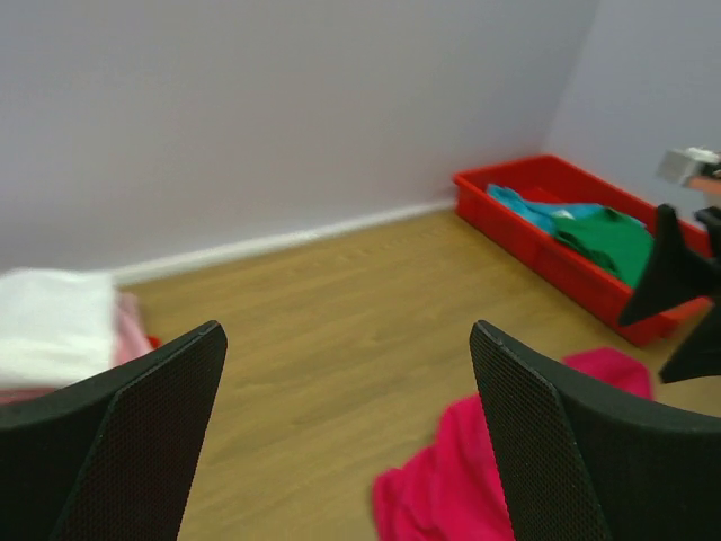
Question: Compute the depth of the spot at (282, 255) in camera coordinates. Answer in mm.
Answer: It's 705 millimeters away.

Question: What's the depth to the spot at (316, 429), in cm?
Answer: The depth is 47.2 centimeters.

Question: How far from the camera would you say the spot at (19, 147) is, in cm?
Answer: 49.4 centimeters from the camera.

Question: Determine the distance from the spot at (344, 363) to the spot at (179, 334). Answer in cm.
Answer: Roughly 21.2 centimeters in a straight line.

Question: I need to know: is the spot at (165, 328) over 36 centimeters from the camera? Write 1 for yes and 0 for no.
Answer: 1

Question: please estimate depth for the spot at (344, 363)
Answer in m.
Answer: About 0.547 meters from the camera.

